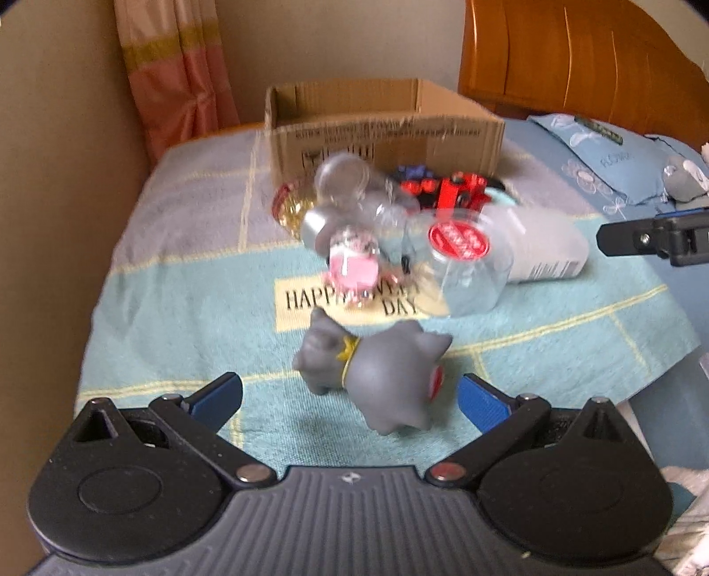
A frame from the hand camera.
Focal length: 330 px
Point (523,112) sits 811 mm from the camera.
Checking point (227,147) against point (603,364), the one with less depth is point (603,364).
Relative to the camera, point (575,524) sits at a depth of 37 mm.
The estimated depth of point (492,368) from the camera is 193 mm.
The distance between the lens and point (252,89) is 857 mm.
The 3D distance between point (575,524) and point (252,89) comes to 1128 mm.
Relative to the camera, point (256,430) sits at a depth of 169 mm.
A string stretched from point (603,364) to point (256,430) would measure 241 mm.
